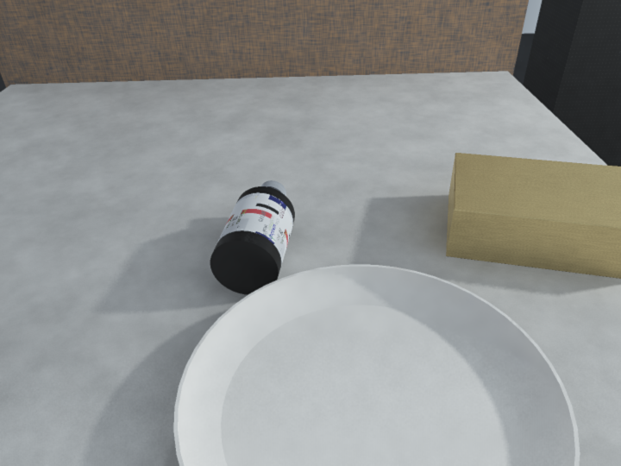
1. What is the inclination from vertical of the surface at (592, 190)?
90 degrees.
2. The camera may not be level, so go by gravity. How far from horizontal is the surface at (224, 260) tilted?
90 degrees.
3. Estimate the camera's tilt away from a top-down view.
55 degrees.
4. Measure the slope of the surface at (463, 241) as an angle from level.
90 degrees.
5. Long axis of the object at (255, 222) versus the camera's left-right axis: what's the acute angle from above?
82 degrees.
